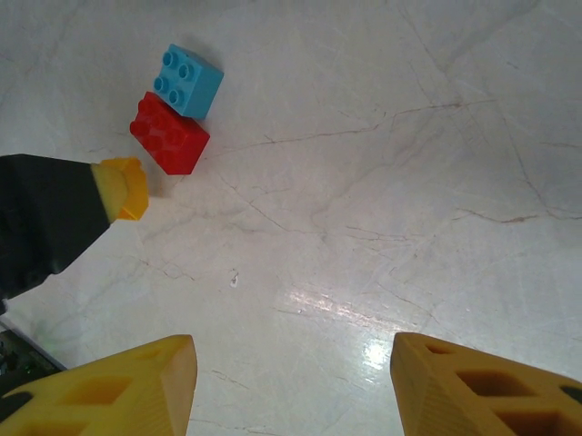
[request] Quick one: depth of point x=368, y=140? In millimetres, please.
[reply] 174 millimetres
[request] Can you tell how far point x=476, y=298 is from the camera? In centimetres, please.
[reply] 16 centimetres
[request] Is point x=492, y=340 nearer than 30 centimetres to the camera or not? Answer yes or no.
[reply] yes
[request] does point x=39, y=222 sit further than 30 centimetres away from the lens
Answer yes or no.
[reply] no
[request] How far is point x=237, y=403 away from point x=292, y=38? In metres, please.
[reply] 0.23 metres
